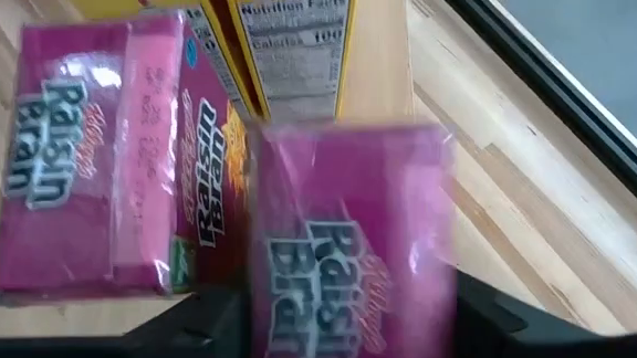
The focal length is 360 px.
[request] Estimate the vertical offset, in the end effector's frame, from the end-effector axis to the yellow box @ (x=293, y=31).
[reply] up 7 cm
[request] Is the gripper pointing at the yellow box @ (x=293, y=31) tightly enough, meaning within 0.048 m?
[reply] no
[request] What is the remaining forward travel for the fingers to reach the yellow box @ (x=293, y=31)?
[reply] 4 cm
